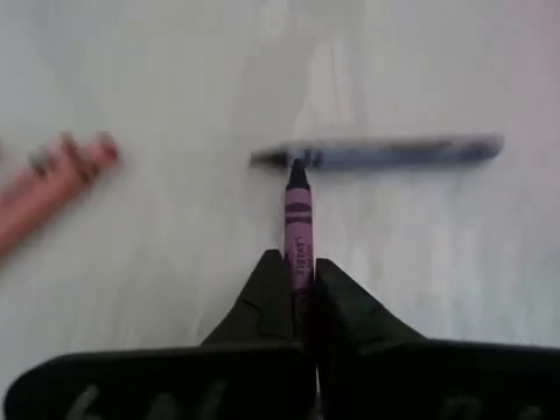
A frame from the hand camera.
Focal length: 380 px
Compute the depth of the dark blue crayon at column 376, row 152 in camera coordinates. Reply in plain English.
Answer: In camera coordinates, the dark blue crayon at column 376, row 152 has a depth of 0.136 metres.
Order the surface at column 536, row 222 and the surface at column 159, row 323 by distance to the camera: which is closest? Reply in plain English.
Answer: Of the surface at column 536, row 222 and the surface at column 159, row 323, the one in front from the camera's view is the surface at column 159, row 323.
nearer the camera? the purple crayon at column 298, row 228 or the surface at column 182, row 25
Reply in plain English.
Answer: The purple crayon at column 298, row 228 and the surface at column 182, row 25 differ in depth, and the closer of them is the purple crayon at column 298, row 228.
